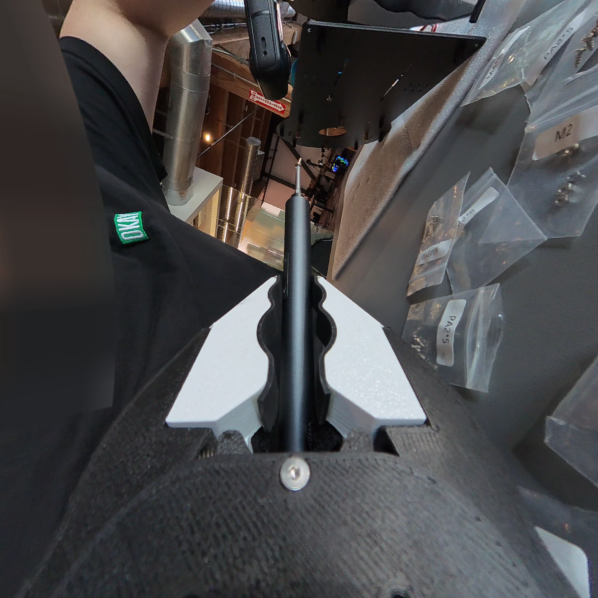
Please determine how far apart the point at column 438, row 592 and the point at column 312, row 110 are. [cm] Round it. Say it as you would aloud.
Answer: thirty-six centimetres
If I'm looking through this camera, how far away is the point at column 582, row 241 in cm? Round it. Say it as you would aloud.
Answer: eight centimetres
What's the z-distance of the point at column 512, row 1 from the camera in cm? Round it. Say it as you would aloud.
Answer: sixteen centimetres
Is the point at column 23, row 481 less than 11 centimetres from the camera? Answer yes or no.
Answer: no
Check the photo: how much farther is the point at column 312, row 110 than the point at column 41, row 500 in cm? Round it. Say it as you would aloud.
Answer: eight centimetres
